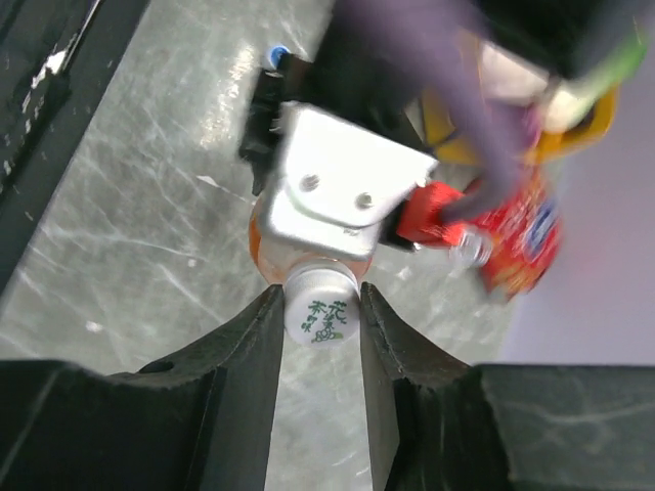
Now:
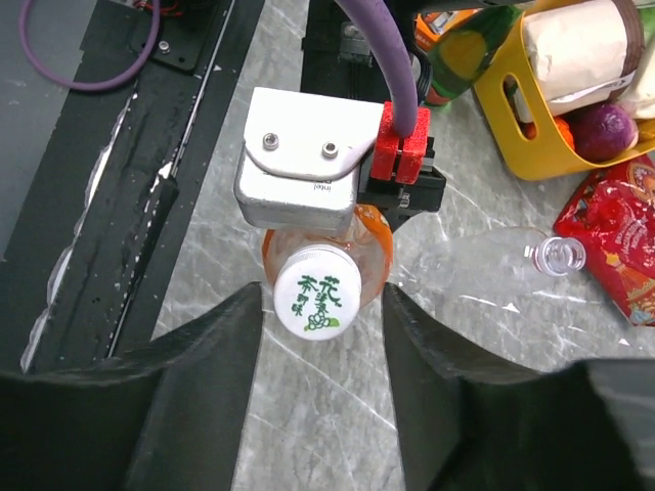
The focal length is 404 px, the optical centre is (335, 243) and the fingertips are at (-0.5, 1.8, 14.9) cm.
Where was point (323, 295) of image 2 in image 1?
[331, 315]
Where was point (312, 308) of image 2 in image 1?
[320, 325]
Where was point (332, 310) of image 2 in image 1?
[337, 326]
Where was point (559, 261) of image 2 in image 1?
[469, 254]
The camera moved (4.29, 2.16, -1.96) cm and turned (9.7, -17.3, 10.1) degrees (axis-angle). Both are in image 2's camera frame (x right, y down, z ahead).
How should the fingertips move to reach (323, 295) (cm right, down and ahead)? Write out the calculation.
Match in image 1: (331, 315)
Lens distortion: small
With the camera's turn undone = (331, 315) rotated by (-9.7, 17.3, -10.1) degrees = (480, 382)
Shift in x = 480 - 323 = 157 px
Pixels from centre = 480 - 335 = 145 px
Depth = (focal length * move right - pixels from centre * move ahead) / shift = (404 * 4.29 - 145 * (-1.96)) / 157 = (1733.16 - (-284.2)) / 157 = 2017.36 / 157 = 12.8 cm
Right of the camera = (x - centre x) * depth / focal length = (323 - 335) * 12.8 / 404 = -0.4 cm
Down from the camera = (y - centre y) * depth / focal length = (295 - 243) * 12.8 / 404 = 1.6 cm
From the fingertips = (right, down, depth) - fingertips = (-0.4, 1.6, 12.8) - (-0.5, 1.8, 14.9) = (0.1, -0.2, -2.1) cm
If I closed now, would that point be between the fingertips? maybe
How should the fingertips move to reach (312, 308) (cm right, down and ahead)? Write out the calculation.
Match in image 1: (320, 325)
Lens distortion: small
With the camera's turn undone = (320, 325) rotated by (-9.7, 17.3, -10.1) degrees = (470, 395)
Shift in x = 470 - 312 = 158 px
Pixels from centre = 470 - 335 = 135 px
Depth = (focal length * move right - pixels from centre * move ahead) / shift = (404 * 4.29 - 135 * (-1.96)) / 158 = (1733.16 - (-264.6)) / 158 = 1997.76 / 158 = 12.6 cm
Right of the camera = (x - centre x) * depth / focal length = (312 - 335) * 12.6 / 404 = -0.7 cm
Down from the camera = (y - centre y) * depth / focal length = (308 - 243) * 12.6 / 404 = 2.0 cm
From the fingertips = (right, down, depth) - fingertips = (-0.7, 2.0, 12.6) - (-0.5, 1.8, 14.9) = (-0.2, 0.2, -2.3) cm
If I closed now, would that point be between the fingertips? maybe
